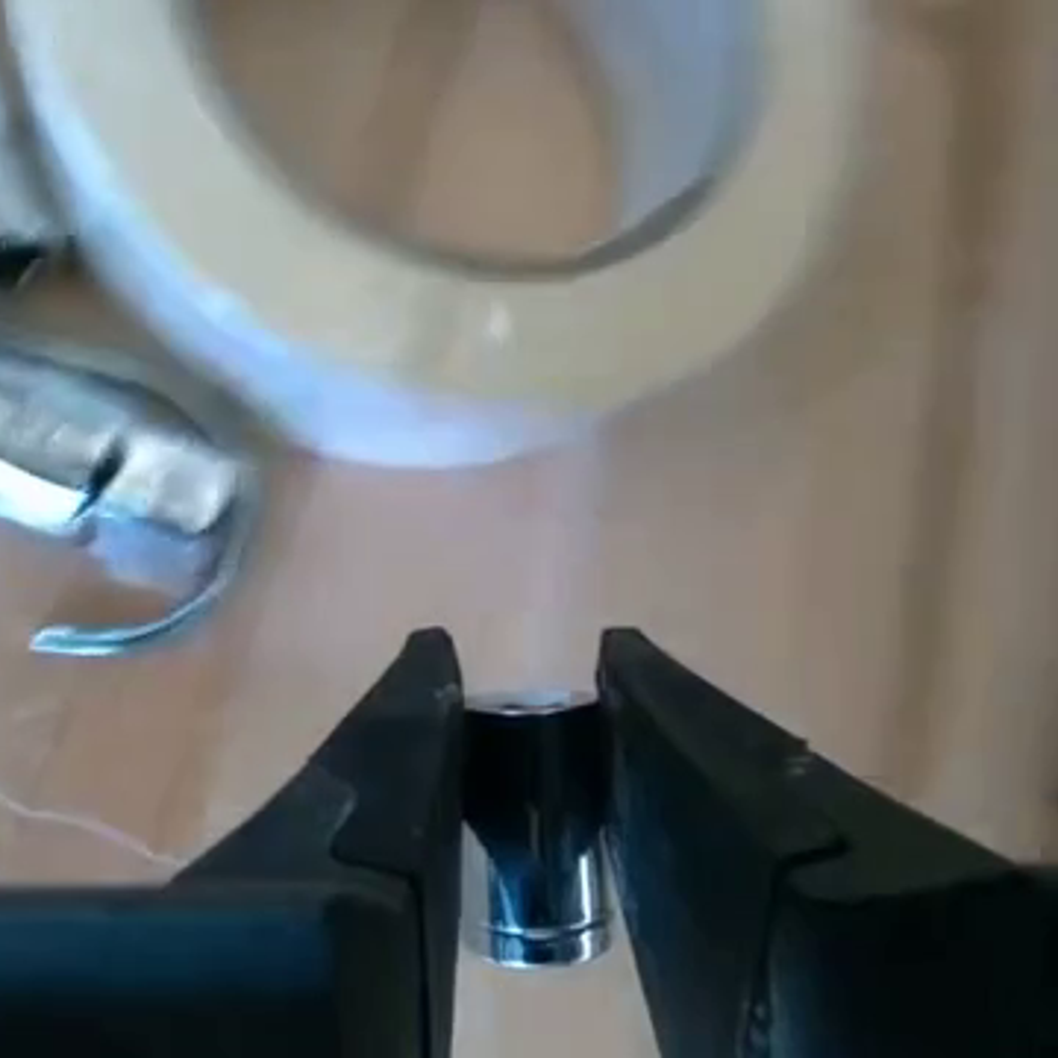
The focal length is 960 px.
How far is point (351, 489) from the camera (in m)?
0.147
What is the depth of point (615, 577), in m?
0.159
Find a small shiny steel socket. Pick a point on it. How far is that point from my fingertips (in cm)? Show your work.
Where the fingertips would meet: pixel (518, 689), depth: about 10.9 cm
Small shiny steel socket: pixel (536, 777), depth: about 9.0 cm
Forward = object depth - fingertip depth = 9.0 - 10.9 = -1.9 cm
Right of the fingertips: about 0.0 cm
Down from the fingertips: about 0.5 cm
Distance = sqrt(forward^2 + right^2 + down^2) = sqrt((-1.9)^2 + 0.0^2 + 0.5^2) = 2.0 cm
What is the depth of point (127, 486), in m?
0.120
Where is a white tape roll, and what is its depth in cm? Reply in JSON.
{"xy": [424, 362], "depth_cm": 11.3}
